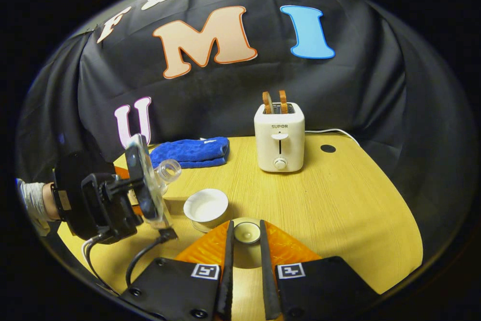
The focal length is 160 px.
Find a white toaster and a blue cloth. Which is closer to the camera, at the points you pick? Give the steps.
White toaster: pixel (279, 127), depth: about 33.5 cm
Blue cloth: pixel (198, 154), depth: about 49.5 cm
Depths: 33.5 < 49.5
Closer: white toaster
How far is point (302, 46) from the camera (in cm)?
38.4
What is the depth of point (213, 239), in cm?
10.7
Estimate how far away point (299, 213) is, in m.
0.28
